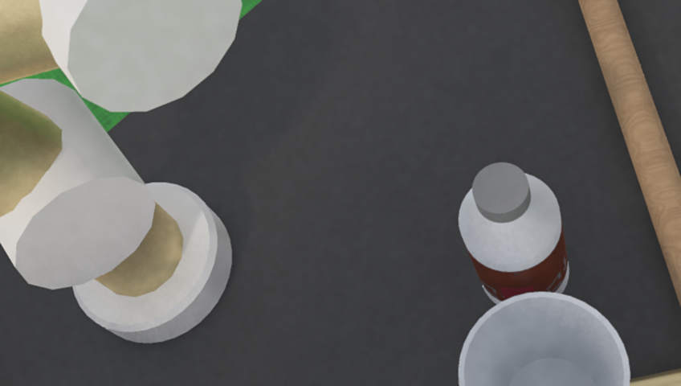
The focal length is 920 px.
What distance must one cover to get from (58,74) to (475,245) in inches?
53.45

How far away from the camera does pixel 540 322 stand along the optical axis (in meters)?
0.531

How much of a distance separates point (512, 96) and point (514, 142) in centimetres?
3.7

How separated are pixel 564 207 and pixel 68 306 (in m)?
0.365

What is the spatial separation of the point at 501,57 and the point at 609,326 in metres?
0.251

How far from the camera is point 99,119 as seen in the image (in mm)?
1636

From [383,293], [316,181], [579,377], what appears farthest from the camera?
[316,181]

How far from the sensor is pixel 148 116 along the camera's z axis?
742 millimetres

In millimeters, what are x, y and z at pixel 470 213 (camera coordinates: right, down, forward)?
(73, 11, 516)

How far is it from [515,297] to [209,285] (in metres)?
0.222

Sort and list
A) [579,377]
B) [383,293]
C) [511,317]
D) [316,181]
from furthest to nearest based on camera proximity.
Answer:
[316,181] > [383,293] > [579,377] > [511,317]

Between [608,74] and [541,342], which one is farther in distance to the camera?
[608,74]

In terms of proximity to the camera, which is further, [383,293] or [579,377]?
[383,293]

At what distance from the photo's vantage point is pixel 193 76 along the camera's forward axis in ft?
1.436

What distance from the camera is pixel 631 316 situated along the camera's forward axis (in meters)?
0.569

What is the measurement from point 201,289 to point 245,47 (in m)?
0.219

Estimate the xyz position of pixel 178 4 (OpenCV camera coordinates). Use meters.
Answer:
(-0.070, -0.082, 0.402)

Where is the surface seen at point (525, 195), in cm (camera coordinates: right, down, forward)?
(9.7, 0.1, 48.5)

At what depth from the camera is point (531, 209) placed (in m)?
0.500

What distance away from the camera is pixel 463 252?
61.8 cm

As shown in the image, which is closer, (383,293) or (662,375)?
(662,375)

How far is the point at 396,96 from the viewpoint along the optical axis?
685mm

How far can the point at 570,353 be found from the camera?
554mm
